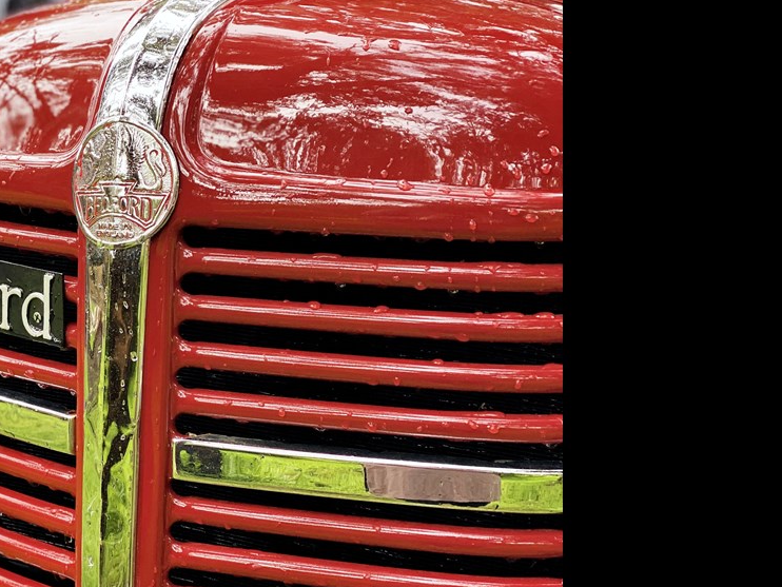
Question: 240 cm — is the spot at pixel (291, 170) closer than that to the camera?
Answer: Yes

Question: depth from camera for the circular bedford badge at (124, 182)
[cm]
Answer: It's about 102.8 cm away.

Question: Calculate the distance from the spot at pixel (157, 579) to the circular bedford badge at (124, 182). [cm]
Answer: Around 20.7 cm, point to point.

